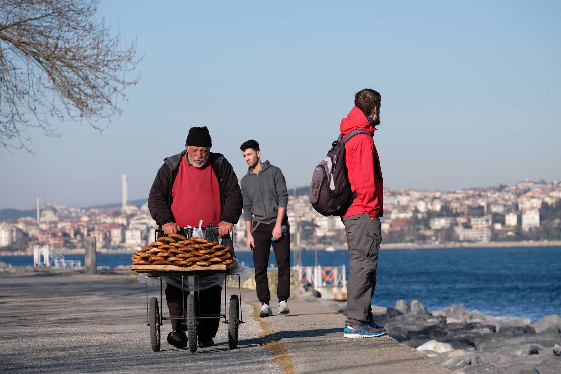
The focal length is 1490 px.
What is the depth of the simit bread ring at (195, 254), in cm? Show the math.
Edge pixels: (188, 254), (203, 253)
True span ≈ 11.7 cm
Apparent span = √((203 − 188)² + (254 − 253)²) = 15 px
Depth = focal length × true span / apparent span = 1490 × 11.7 / 15 = 1162.2 cm
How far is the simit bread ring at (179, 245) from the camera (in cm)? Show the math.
Edge pixels: (169, 245), (186, 245)
True span ≈ 13.1 cm
Apparent span = 186 − 169 = 17 px
Depth = focal length × true span / apparent span = 1490 × 13.1 / 17 = 1148.2 cm
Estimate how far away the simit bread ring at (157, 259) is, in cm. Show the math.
Edge pixels: (148, 260), (164, 257)
True span ≈ 12.9 cm
Apparent span = √((164 − 148)² + (260 − 257)²) = 16 px
Depth = focal length × true span / apparent span = 1490 × 12.9 / 16 = 1201.3 cm
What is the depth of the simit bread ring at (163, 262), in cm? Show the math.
Edge pixels: (152, 263), (172, 263)
True span ≈ 15.6 cm
Apparent span = 172 − 152 = 20 px
Depth = focal length × true span / apparent span = 1490 × 15.6 / 20 = 1162.2 cm
